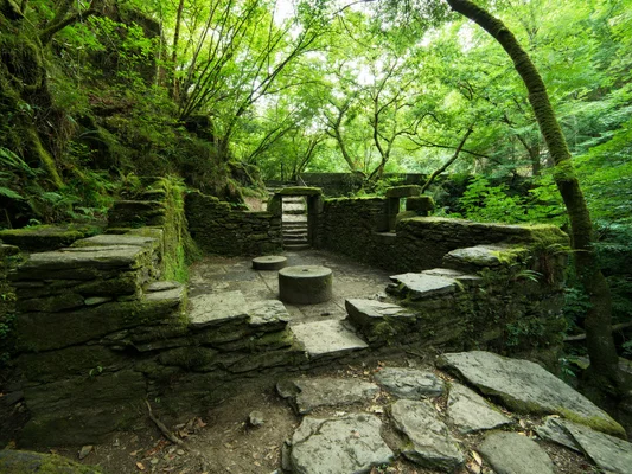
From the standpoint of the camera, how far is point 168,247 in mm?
4104

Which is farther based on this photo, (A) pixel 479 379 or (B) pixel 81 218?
(B) pixel 81 218

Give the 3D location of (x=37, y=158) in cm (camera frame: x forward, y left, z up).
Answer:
(338, 382, 108)

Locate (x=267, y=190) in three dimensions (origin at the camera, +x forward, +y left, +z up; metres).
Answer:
(13.16, 2.54, 2.41)

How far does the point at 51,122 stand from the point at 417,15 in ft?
21.6

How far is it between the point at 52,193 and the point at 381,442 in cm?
443

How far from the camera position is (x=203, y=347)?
1948 millimetres

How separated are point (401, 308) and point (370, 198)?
4428mm

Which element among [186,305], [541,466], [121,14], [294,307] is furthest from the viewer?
[121,14]

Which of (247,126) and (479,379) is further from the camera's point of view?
(247,126)

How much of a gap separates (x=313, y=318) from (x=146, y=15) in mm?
9966

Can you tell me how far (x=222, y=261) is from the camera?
6.99m

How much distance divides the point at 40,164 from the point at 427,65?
11.2 meters

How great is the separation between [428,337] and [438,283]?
0.59 metres

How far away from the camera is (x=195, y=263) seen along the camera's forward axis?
6473mm

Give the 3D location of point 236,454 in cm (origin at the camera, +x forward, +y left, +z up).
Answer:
(162, 51, -138)

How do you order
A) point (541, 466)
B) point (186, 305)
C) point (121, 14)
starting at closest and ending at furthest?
point (541, 466), point (186, 305), point (121, 14)

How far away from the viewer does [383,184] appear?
12441mm

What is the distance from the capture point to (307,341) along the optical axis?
2.46 meters

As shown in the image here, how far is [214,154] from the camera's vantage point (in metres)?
8.17

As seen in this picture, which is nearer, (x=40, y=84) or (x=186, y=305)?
(x=186, y=305)

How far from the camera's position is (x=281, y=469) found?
1495mm

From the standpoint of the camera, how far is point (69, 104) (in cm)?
395
